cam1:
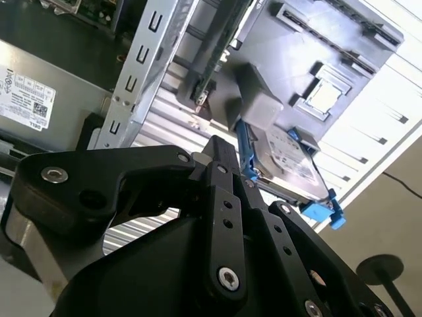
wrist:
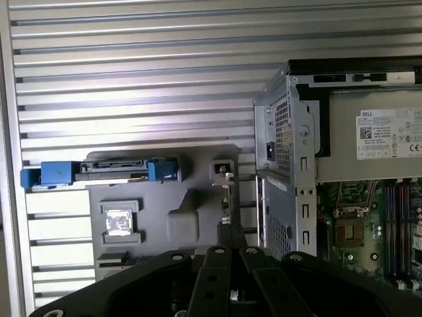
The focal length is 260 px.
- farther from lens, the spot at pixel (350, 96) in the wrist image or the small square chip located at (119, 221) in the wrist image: the small square chip located at (119, 221) in the wrist image
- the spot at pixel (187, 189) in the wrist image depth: 37cm
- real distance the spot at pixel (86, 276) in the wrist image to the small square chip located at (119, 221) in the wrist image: 11cm
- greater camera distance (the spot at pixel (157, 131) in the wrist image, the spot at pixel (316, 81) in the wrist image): the spot at pixel (157, 131) in the wrist image
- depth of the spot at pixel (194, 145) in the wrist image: 38cm
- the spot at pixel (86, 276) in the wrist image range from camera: 38cm
